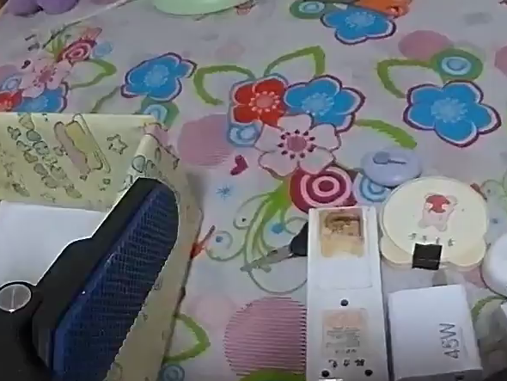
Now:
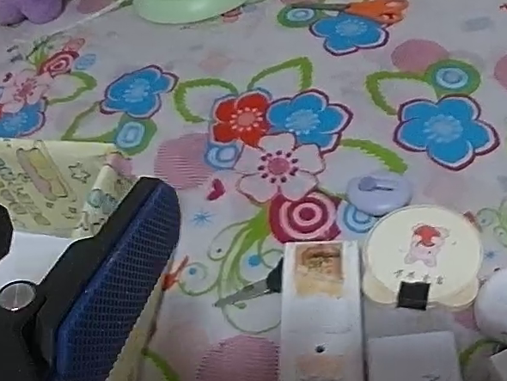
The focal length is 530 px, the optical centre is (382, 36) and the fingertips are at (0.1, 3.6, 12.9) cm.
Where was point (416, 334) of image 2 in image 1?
[432, 288]
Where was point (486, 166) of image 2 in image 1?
[489, 143]
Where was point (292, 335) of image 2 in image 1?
[318, 292]
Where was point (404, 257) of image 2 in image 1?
[417, 222]
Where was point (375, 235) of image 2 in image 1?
[390, 203]
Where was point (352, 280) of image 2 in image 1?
[372, 242]
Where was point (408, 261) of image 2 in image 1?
[421, 226]
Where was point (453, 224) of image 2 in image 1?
[461, 193]
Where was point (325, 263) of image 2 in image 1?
[346, 226]
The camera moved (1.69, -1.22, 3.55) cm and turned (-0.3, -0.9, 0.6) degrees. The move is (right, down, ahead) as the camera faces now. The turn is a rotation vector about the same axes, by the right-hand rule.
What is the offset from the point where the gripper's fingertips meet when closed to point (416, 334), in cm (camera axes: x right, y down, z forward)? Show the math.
Match in image 1: (432, 288)
Lens distortion: too large to triangulate
Depth ~ 24.5 cm
Right of the camera ~ 1.8 cm
Down from the camera ~ 15.5 cm
Offset = (right, down, depth) - fingertips = (1.8, 15.5, 24.5) - (0.1, 3.6, 12.9) = (1.7, 11.9, 11.6) cm
Is that point where the fingertips would close? no
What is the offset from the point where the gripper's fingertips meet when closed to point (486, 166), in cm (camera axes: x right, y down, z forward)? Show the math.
Match in image 1: (489, 143)
Lens distortion: small
Without the rotation = (489, 143) rotated by (0.3, 0.9, -0.6) degrees = (499, 139)
Shift in y = 139 - 166 = -27 px
Pixels from centre = 139 - 36 = 103 px
Depth = (focal length * move down - pixels from centre * move ahead) / shift = (530 * (-1.22) - 103 * 3.55) / (-27) = (-646.6 - 365.65) / (-27) = -1012.25 / (-27) = 37.5 cm
Right of the camera ~ 7.6 cm
Down from the camera ~ 9.5 cm
Offset = (right, down, depth) - fingertips = (7.6, 9.5, 37.5) - (0.1, 3.6, 12.9) = (7.5, 5.9, 24.6) cm
Is that point where the fingertips would close? no
